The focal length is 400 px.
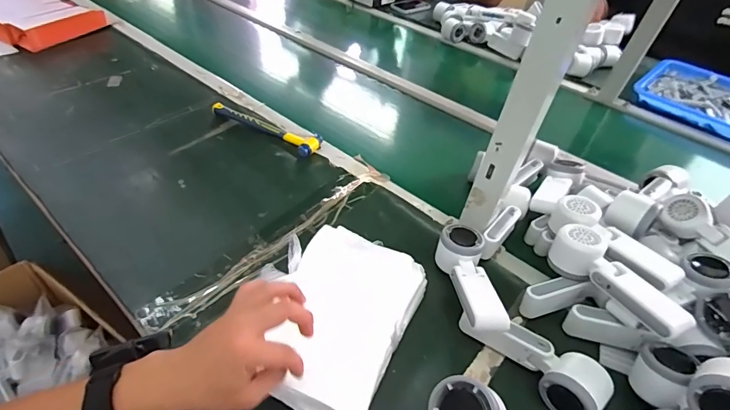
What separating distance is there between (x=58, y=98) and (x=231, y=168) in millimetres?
428

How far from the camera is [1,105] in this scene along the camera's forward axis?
2.432 ft

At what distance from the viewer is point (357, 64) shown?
1.050 m

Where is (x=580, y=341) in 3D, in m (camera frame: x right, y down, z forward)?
(0.275, 0.175, 0.529)

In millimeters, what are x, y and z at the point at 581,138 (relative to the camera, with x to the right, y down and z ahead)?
(569, -176, 1085)

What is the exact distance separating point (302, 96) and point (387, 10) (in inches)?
41.54

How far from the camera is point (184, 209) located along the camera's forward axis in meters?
0.626

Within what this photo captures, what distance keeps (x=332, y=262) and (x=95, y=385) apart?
27.7 centimetres

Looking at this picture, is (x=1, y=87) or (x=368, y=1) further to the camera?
(x=368, y=1)

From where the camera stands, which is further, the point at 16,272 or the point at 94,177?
the point at 16,272

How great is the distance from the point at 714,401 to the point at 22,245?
1840mm

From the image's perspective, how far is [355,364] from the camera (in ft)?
1.429

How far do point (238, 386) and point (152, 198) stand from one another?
16.92 inches

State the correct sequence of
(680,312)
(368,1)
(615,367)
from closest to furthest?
(680,312) → (615,367) → (368,1)

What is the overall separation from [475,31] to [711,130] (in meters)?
0.628

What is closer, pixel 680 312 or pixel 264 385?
pixel 264 385

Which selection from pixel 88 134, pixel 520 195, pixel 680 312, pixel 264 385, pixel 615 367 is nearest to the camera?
pixel 264 385

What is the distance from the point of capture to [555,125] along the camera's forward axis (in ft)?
3.730

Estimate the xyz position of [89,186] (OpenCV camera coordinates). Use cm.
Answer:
(-47.1, -3.2, 65.9)

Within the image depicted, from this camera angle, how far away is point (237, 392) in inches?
12.96

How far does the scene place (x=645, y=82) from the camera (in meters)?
1.067

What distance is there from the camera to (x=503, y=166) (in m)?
0.519

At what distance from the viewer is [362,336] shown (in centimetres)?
46.0
